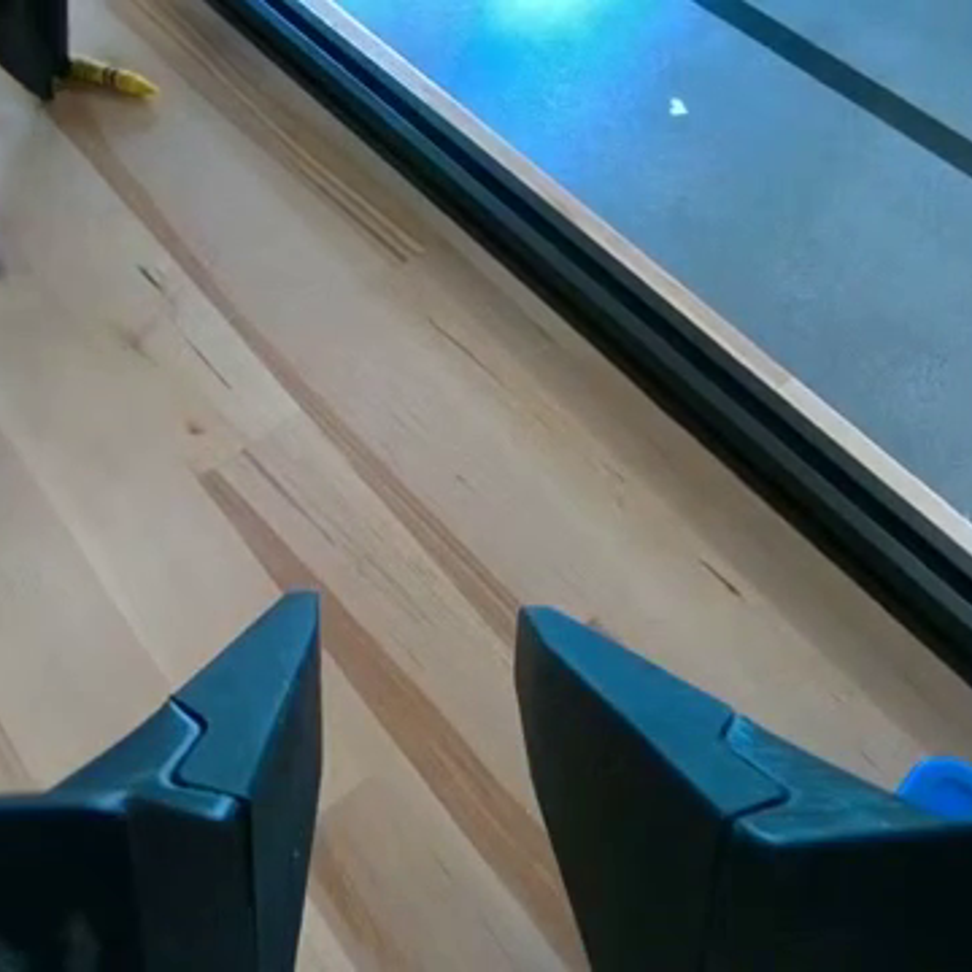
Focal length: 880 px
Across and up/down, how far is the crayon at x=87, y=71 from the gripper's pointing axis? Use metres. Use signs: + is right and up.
[-0.133, 0.092]
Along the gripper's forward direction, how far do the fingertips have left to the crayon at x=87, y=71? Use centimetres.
33.2
